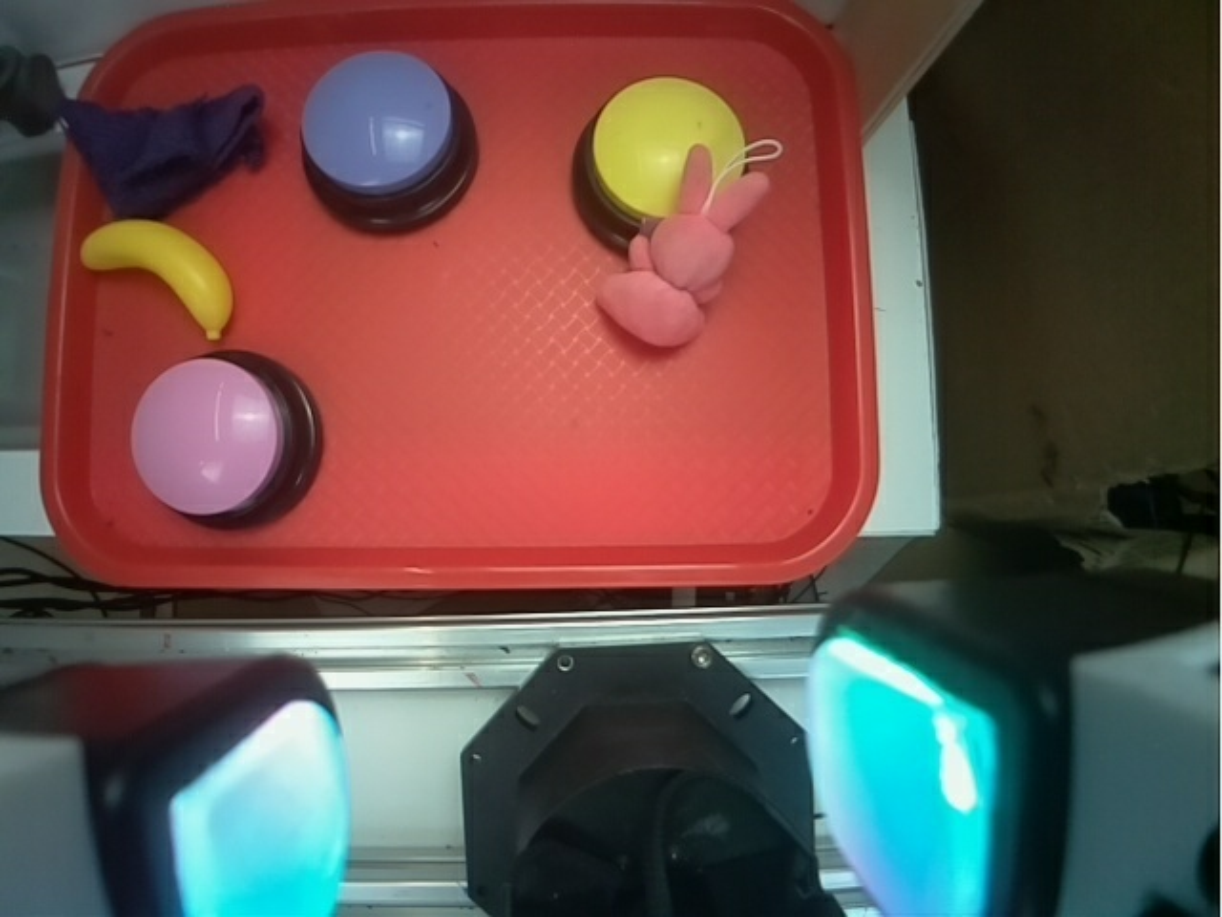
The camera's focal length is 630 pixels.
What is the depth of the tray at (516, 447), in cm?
31.4
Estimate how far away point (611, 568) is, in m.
0.297
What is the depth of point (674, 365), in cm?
31.1
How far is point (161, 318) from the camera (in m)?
0.309
